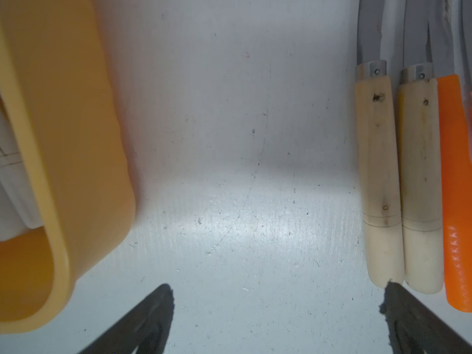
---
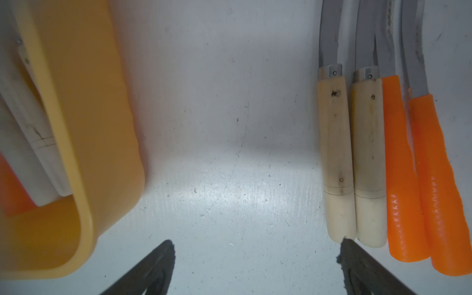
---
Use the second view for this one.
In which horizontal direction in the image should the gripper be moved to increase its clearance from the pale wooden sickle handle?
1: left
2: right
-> 1
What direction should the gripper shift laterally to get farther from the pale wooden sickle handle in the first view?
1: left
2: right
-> 1
